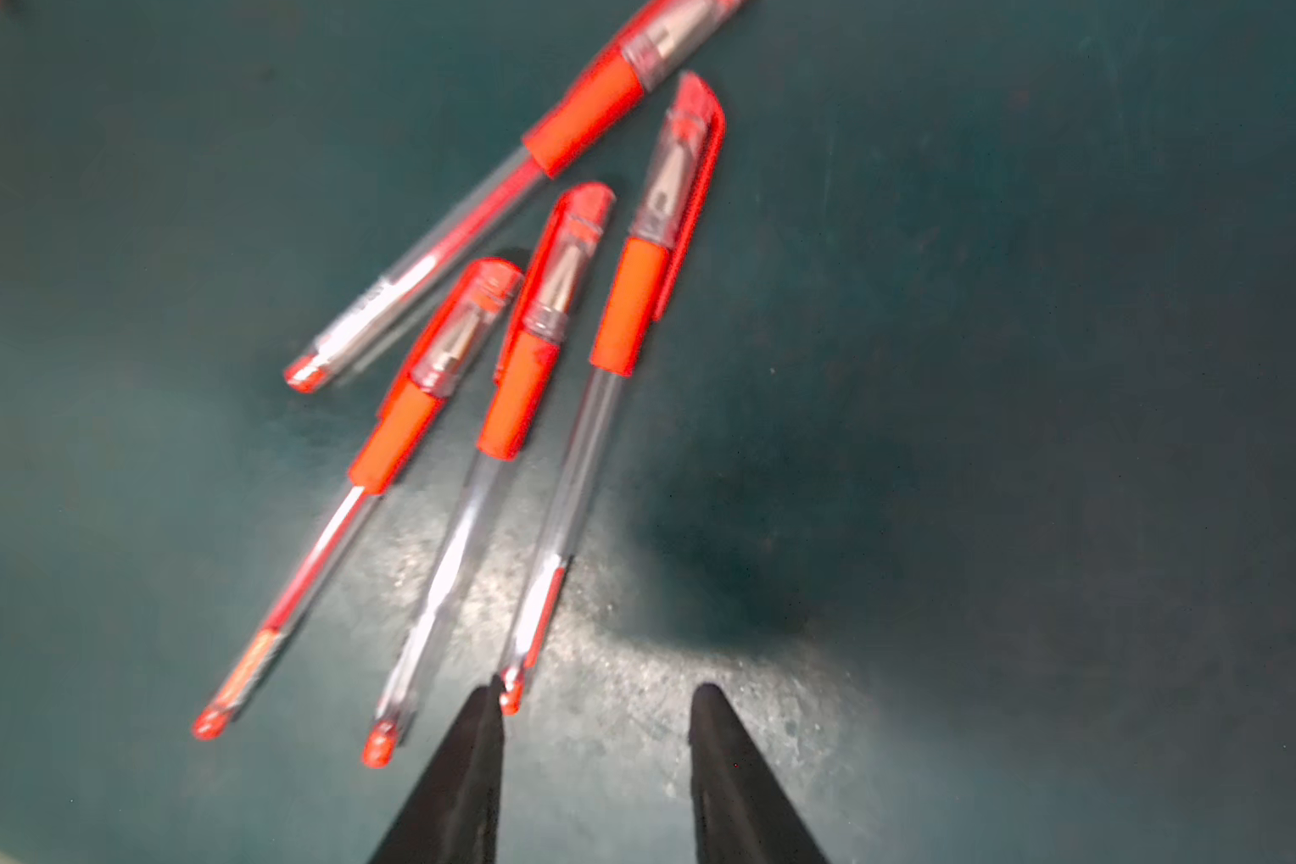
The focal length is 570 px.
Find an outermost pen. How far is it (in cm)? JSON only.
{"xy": [445, 351], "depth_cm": 14.3}
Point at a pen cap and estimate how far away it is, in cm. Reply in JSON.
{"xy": [666, 33], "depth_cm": 13.3}
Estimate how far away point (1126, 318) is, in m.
0.123
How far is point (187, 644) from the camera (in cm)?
16.8
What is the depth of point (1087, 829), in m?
0.125
